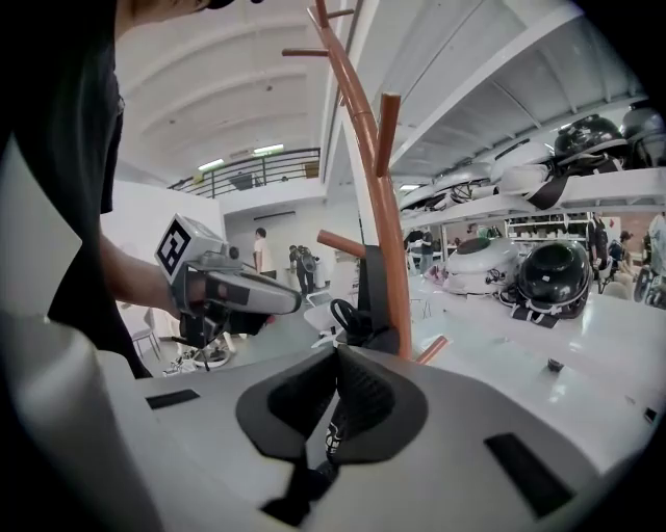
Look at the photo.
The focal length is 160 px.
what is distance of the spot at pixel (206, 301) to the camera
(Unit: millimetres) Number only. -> 161
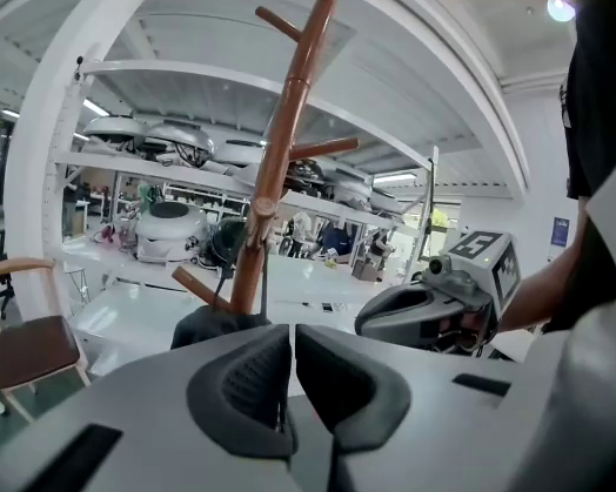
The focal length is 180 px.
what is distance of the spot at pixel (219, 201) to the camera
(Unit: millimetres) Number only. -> 5141
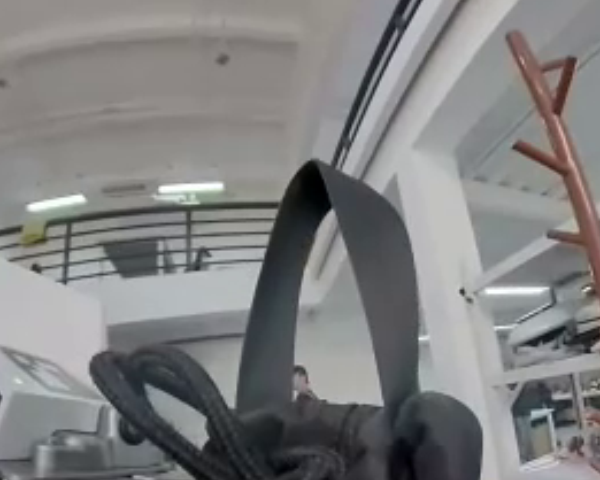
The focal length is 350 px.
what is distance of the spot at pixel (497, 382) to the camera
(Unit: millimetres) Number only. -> 1208
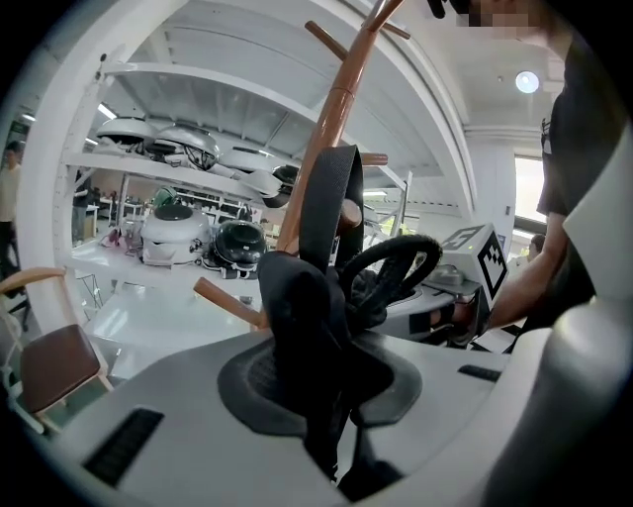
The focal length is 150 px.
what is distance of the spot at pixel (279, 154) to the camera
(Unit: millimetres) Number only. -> 1081
